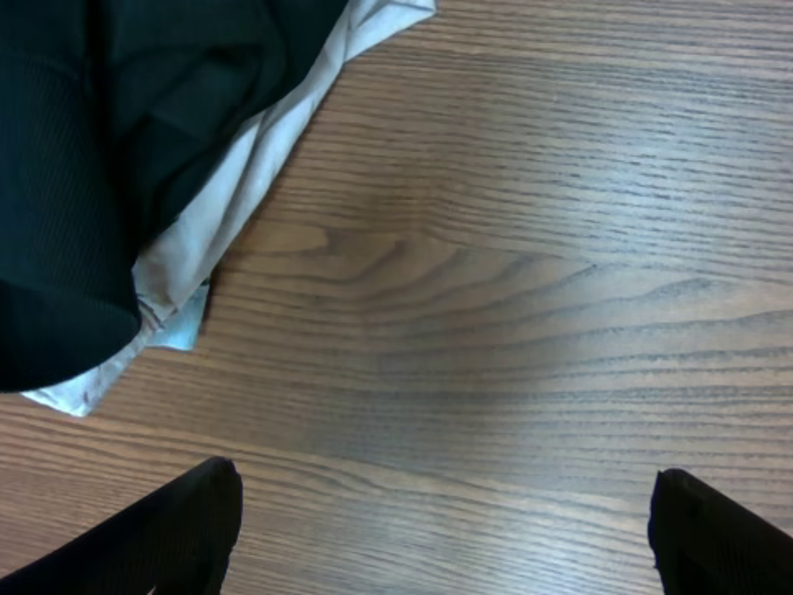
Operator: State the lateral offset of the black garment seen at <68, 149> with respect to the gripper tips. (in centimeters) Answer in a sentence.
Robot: The lateral offset of the black garment seen at <68, 149> from the gripper fingertips is 10.3 cm left.
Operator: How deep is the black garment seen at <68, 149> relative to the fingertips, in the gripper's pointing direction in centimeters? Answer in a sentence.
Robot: The forward distance from the fingertips along the gripper's pointing direction to the black garment seen at <68, 149> is 7.7 cm.
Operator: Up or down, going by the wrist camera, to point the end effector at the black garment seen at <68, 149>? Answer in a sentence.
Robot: In the camera picture, the jaws need to travel toward the black garment seen at <68, 149> by going up.
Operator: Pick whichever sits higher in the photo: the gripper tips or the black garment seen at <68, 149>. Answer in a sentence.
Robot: The black garment seen at <68, 149> is higher in the photo.
